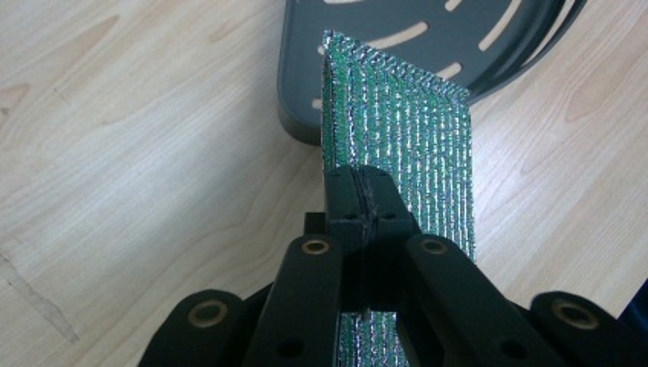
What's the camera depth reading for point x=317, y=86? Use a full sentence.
Along the camera's viewing axis, point x=317, y=86 is 9.2 inches out.

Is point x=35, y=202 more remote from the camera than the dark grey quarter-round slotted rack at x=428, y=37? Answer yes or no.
no

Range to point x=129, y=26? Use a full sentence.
From the lens, point x=129, y=26 is about 8.8 inches away.

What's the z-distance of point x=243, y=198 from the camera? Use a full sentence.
In this image, the depth of point x=243, y=198 is roughly 8.7 inches.

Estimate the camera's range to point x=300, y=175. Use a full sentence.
The camera sees point x=300, y=175 at a depth of 8.9 inches.

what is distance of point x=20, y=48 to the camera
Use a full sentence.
Measured from the camera, point x=20, y=48 is 8.4 inches away.

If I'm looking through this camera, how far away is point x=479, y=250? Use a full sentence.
The photo places point x=479, y=250 at a depth of 9.3 inches.

